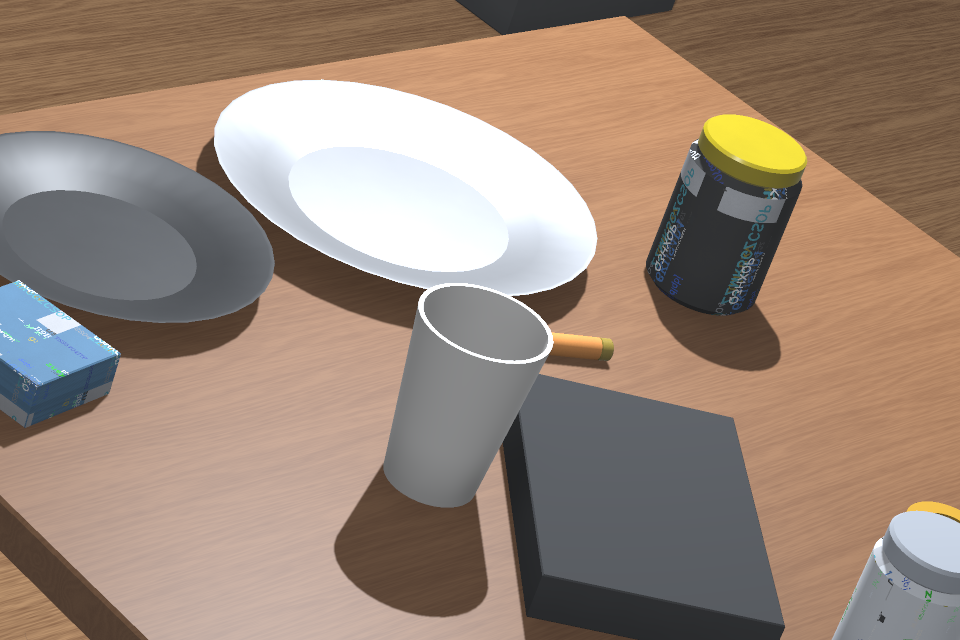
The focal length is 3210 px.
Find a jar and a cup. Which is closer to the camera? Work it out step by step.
Jar: pixel (727, 215), depth: about 211.2 cm
Cup: pixel (461, 390), depth: about 180.7 cm
Compare the depths: 180.7 < 211.2
Closer to the camera: cup
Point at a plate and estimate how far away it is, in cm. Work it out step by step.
Position in the image: (404, 187)
Endpoints: (216, 125), (594, 251)
Size in pixels = sqrt((594 - 216)^2 + (251 - 125)^2) = 398 px
Real size: about 26.4 cm
Distance = focal length * real size / size in pixels = 3210 * 26.4 / 398 = 212.9 cm
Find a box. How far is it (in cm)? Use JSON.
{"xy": [47, 358], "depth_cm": 180.9}
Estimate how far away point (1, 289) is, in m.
1.855
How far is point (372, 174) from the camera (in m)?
2.170
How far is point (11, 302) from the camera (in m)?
1.847
